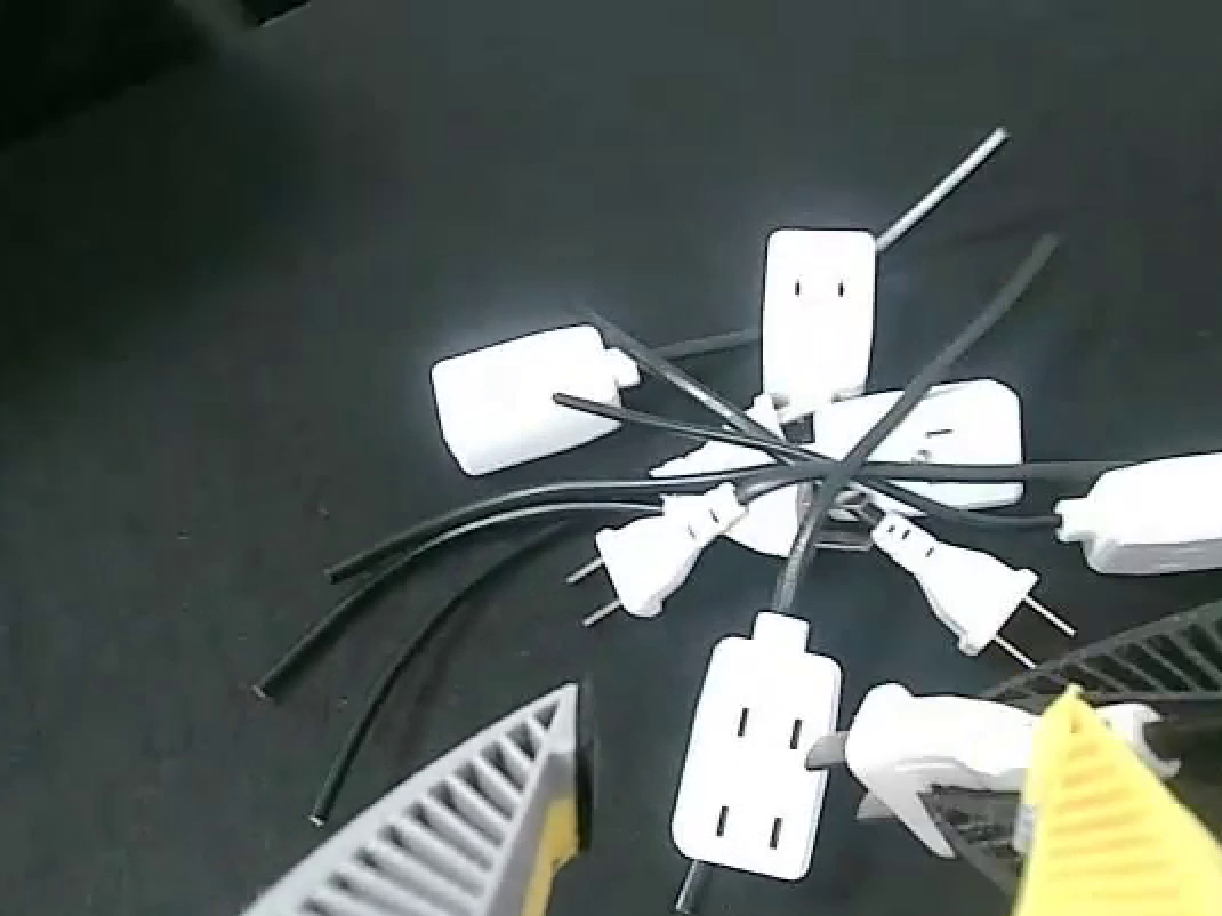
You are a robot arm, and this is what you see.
how wide the white socket block at (501, 421) is?
A: 0.033 metres B: 0.147 metres C: 0.070 metres D: 0.310 metres
A: 0.033 metres
How long does the white socket block at (501, 421) measure from end to end?
A: 0.090 metres B: 0.056 metres
B: 0.056 metres
